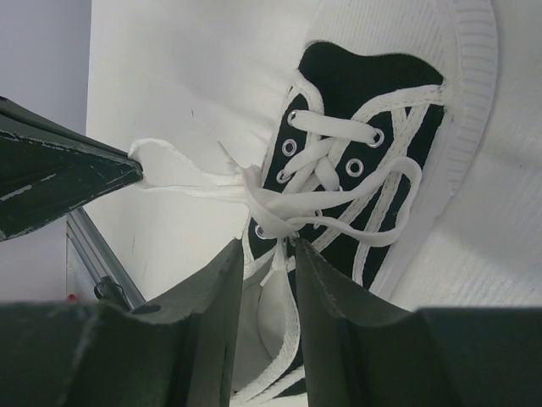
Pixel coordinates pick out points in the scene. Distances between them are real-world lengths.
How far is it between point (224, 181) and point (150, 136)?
10.37 inches

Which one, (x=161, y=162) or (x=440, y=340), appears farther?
(x=161, y=162)

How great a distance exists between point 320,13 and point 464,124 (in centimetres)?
8.7

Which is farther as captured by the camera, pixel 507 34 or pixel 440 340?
pixel 507 34

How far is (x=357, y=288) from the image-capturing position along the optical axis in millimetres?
89

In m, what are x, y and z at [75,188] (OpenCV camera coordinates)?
(-0.114, -0.011, 0.191)

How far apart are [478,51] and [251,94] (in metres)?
0.16

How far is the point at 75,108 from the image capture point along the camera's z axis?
58.2 cm

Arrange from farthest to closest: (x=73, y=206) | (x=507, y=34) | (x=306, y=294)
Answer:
(x=73, y=206), (x=507, y=34), (x=306, y=294)

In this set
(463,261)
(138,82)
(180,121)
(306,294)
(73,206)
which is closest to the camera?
(306,294)

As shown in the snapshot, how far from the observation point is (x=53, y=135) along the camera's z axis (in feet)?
0.58

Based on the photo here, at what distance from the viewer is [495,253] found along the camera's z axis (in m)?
0.15

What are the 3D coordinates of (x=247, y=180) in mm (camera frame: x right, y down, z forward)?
(-11, -13, 149)

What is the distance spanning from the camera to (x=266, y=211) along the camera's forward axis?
0.453 ft

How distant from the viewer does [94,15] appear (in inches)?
18.12

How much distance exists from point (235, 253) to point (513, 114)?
13.6 centimetres

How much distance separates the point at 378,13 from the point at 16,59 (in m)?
0.58

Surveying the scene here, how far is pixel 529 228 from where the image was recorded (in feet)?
0.48

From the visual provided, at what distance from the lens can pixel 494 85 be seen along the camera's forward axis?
14.8cm

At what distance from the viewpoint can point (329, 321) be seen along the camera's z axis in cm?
6.5

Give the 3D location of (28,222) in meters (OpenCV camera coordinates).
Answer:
(-0.135, 0.008, 0.181)

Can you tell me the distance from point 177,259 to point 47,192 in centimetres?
20.0

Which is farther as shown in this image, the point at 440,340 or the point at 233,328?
the point at 233,328
